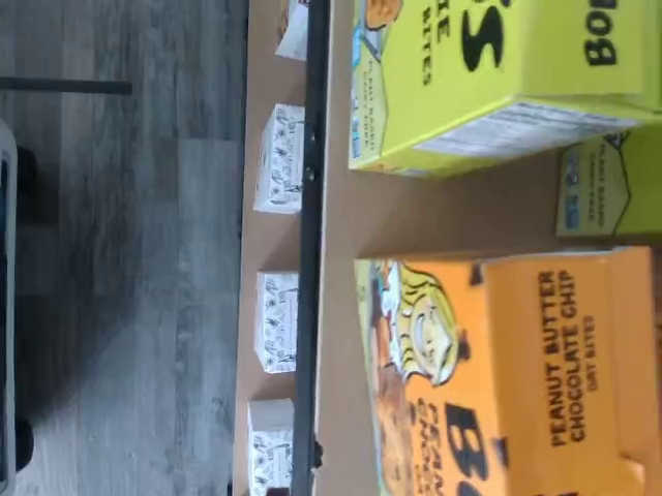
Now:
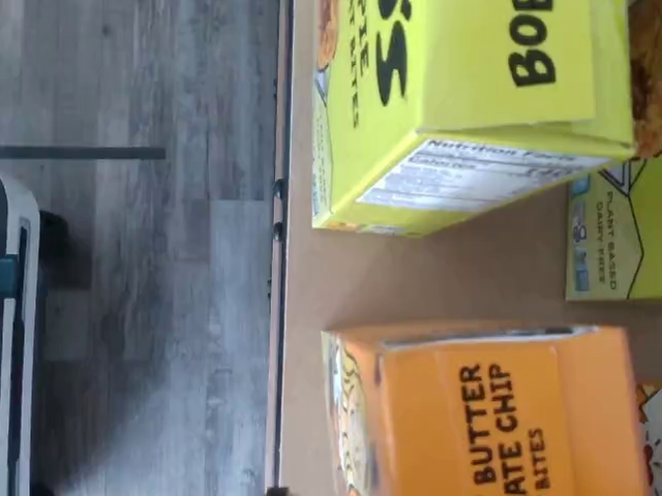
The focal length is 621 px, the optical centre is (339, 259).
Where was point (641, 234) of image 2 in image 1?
[629, 181]
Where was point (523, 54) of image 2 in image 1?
[595, 41]
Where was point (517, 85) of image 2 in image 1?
[590, 64]
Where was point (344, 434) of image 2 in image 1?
[404, 335]
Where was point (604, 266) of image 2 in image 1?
[594, 206]
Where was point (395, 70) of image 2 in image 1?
[488, 45]
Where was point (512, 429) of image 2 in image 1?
[572, 316]
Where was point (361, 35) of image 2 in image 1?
[440, 8]
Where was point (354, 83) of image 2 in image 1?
[426, 47]
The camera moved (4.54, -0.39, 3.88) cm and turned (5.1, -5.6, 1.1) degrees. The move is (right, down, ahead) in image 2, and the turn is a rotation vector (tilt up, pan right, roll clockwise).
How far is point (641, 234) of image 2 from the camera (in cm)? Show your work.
Match in image 1: (629, 181)
Lens distortion: small
Without the rotation = (629, 181) rotated by (-5.1, 5.6, -1.1) degrees = (703, 228)
Shift in x = 703 - 641 = 62 px
Pixels from centre = 703 - 339 = 364 px
Depth = (focal length * move right - pixels from centre * move ahead) / shift = (621 * 4.54 - 364 * 3.88) / 62 = (2819.34 - 1412.32) / 62 = 1407.02 / 62 = 22.7 cm
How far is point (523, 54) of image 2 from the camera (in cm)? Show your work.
Match in image 1: (595, 41)
Lens distortion: small
Without the rotation = (595, 41) rotated by (-5.1, 5.6, -1.1) degrees = (657, 87)
Shift in x = 657 - 523 = 134 px
Pixels from centre = 657 - 339 = 318 px
Depth = (focal length * move right - pixels from centre * move ahead) / shift = (621 * 4.54 - 318 * 3.88) / 134 = (2819.34 - 1233.84) / 134 = 1585.5 / 134 = 11.8 cm
